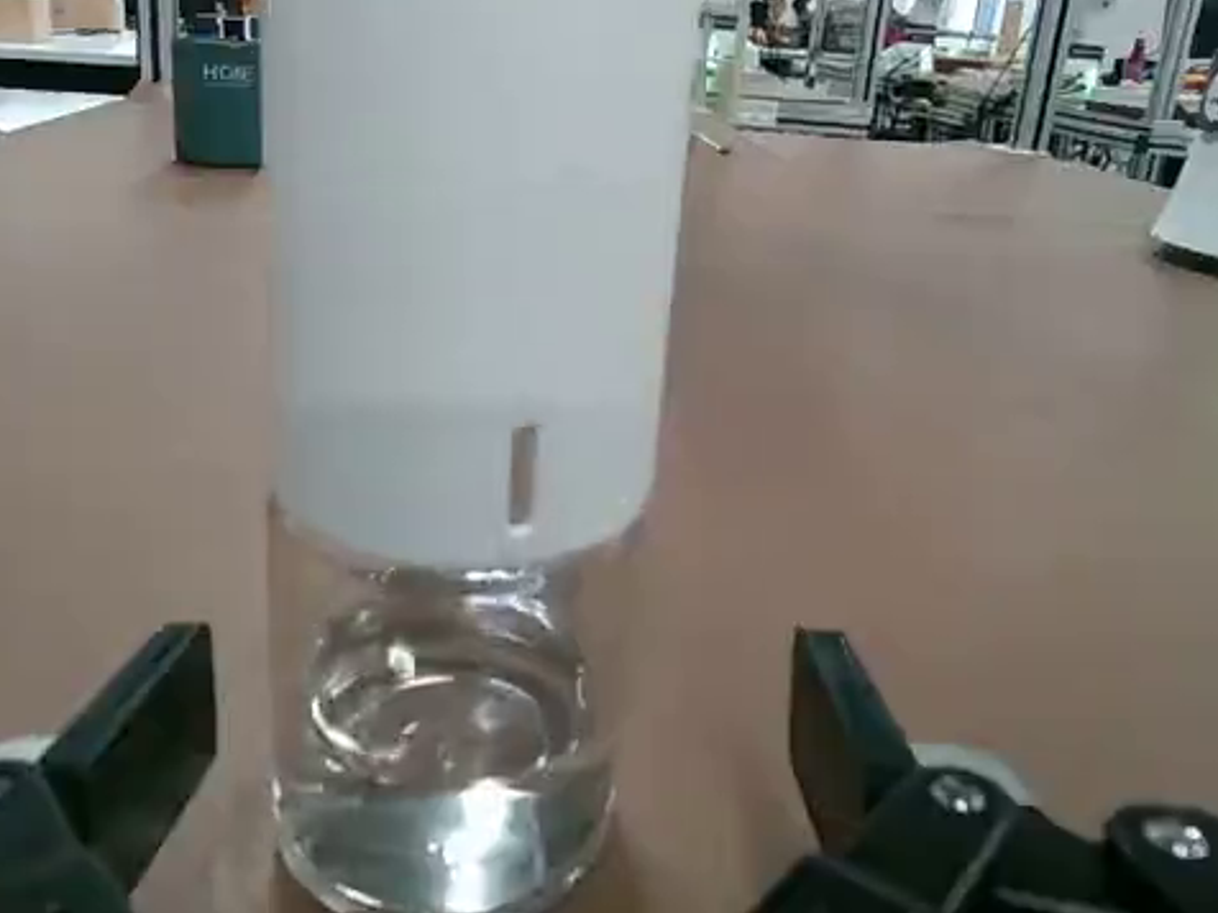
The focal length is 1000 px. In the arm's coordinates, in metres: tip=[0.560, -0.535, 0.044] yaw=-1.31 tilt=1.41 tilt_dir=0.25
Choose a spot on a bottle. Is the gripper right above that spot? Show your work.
Bottle: at (446, 740)
Where the gripper would land: (497, 888)
Error right in the image ≈ -0.009 m
Error up in the image ≈ -0.009 m, after correcting for the viewing angle (in raw pixels, the point is above the landing spot)
Image right, in the arm's axes = (cos(yaw), sin(yaw)) = (cos(-1.31), sin(-1.31)) = (0.258, -0.966)
Image up, in the arm's axes = (-sin(yaw), cos(yaw)) = (0.966, 0.258)
Move = error right × image right + error up × image up = -0.009 × (0.258, -0.966) + (-0.009) × (0.966, 0.258) = (-0.011, 0.006) m
Target = tip + move = (0.560, -0.535) + (-0.011, 0.006) = (0.549, -0.529) m
Length of the move = √((-0.011)² + 0.006²) = 0.013 m
Lined up (within 0.02 m)? 0.013 < 0.02, so yes
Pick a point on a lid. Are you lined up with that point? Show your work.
Lid: at (484, 124)
Where the gripper would land: (497, 888)
Error right in the image ≈ -0.006 m
Error up in the image ≈ -0.012 m, after correcting for the viewing angle (in raw pixels, the point is above the landing spot)
Image right, in the arm's axes = (cos(yaw), sin(yaw)) = (cos(-1.31), sin(-1.31)) = (0.258, -0.966)
Image up, in the arm's axes = (-sin(yaw), cos(yaw)) = (0.966, 0.258)
Move = error right × image right + error up × image up = -0.006 × (0.258, -0.966) + (-0.012) × (0.966, 0.258) = (-0.013, 0.003) m
Target = tip + move = (0.560, -0.535) + (-0.013, 0.003) = (0.547, -0.532) m
Length of the move = √((-0.013)² + 0.003²) = 0.013 m
Lined up (within 0.02 m)? 0.013 < 0.02, so yes
